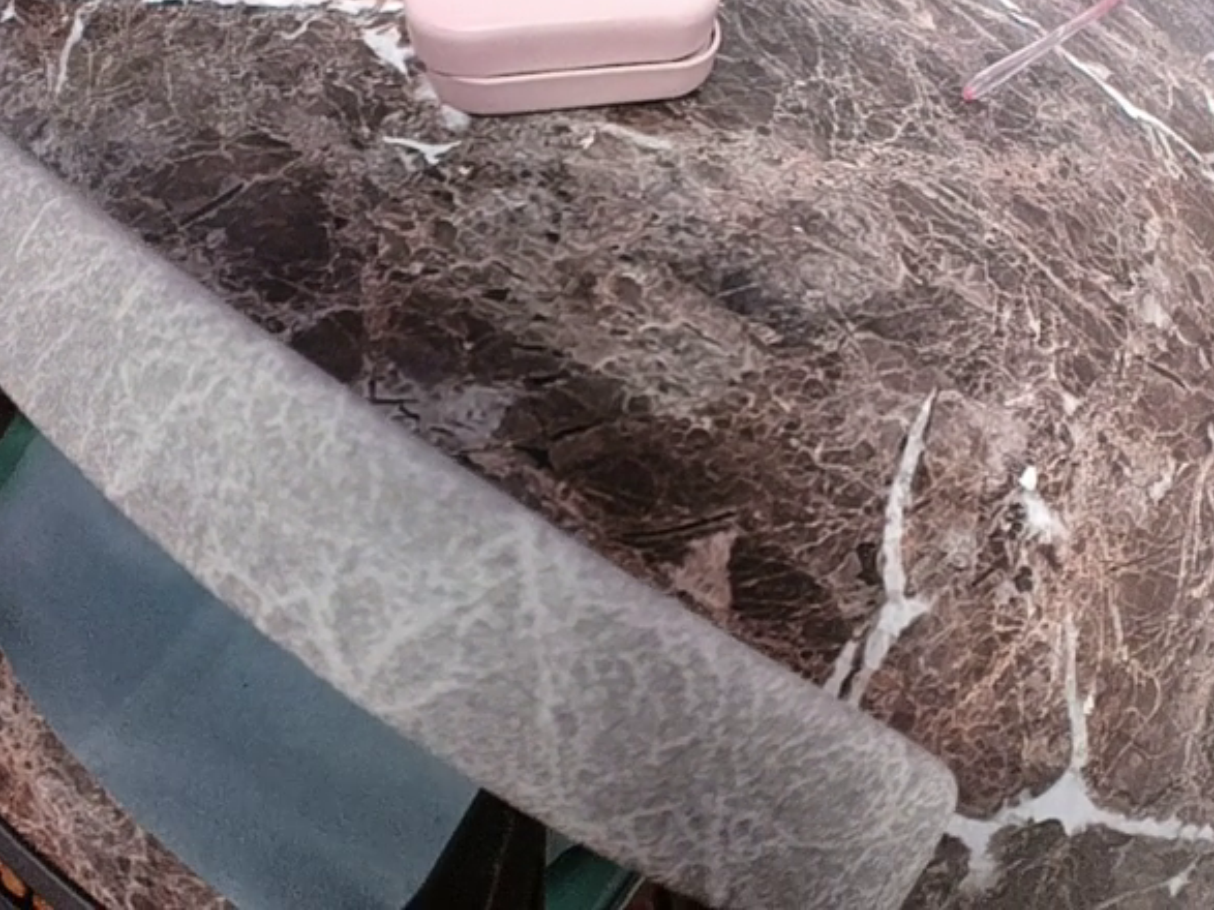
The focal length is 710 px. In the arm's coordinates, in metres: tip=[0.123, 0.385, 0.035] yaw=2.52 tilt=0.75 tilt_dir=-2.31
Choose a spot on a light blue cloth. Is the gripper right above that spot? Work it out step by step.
Light blue cloth: pixel (282, 791)
Spot straight below the gripper: (586, 747)
Error right in the picture ≈ -0.052 m
Error up in the picture ≈ -0.008 m
Picture right, in the arm's axes = (cos(yaw), sin(yaw)) = (cos(2.52), sin(2.52)) = (-0.813, 0.582)
Picture up, in the arm's axes = (-sin(yaw), cos(yaw)) = (-0.582, -0.813)
Move = error right · picture right + error up · picture up = -0.052 · (-0.813, 0.582) + (-0.008) · (-0.582, -0.813) = (0.047, -0.024) m
New position = tip + move = (0.123, 0.385) + (0.047, -0.024) = (0.170, 0.361) m
Distance to move = √(0.047² + (-0.024)²) = 0.053 m
Lined up (within 0.02 m)? 0.053 ≥ 0.02, so no
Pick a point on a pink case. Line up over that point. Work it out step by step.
Pink case: pixel (530, 11)
Spot straight below the gripper: (586, 747)
Error right in the picture ≈ -0.013 m
Error up in the picture ≈ 0.137 m
Picture right, in the arm's axes = (cos(yaw), sin(yaw)) = (cos(2.52), sin(2.52)) = (-0.813, 0.582)
Picture up, in the arm's axes = (-sin(yaw), cos(yaw)) = (-0.582, -0.813)
Move = error right · picture right + error up · picture up = -0.013 · (-0.813, 0.582) + 0.137 · (-0.582, -0.813) = (-0.069, -0.119) m
New position = tip + move = (0.123, 0.385) + (-0.069, -0.119) = (0.054, 0.266) m
Distance to move = √((-0.069)² + (-0.119)²) = 0.138 m
Lined up before moving (within 0.02 m)? 0.138 ≥ 0.02, so no
